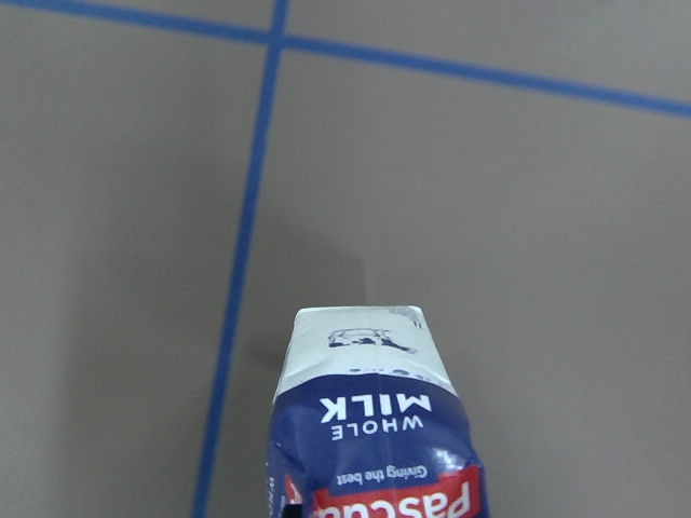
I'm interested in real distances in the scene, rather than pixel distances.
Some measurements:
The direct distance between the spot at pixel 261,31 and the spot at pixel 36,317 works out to 25 centimeters.
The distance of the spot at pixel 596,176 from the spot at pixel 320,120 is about 20 centimeters.
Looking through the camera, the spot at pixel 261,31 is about 35 centimeters away.
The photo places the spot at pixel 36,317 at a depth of 35 centimeters.
